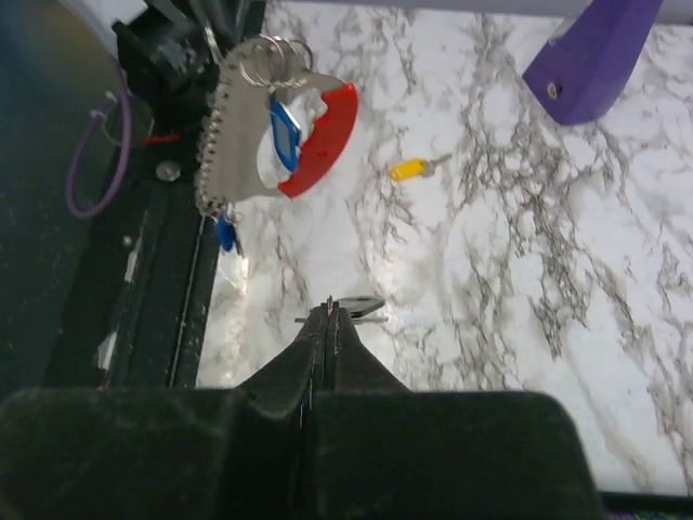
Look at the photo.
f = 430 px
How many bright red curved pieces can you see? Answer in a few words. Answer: Just one
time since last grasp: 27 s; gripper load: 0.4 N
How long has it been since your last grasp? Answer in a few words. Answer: 27 s
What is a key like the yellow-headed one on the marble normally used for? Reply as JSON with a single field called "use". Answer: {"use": "opening a lock"}
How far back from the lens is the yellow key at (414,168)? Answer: 21.4 inches
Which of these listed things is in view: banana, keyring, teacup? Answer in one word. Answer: Keyring
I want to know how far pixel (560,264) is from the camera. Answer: 19.6 inches
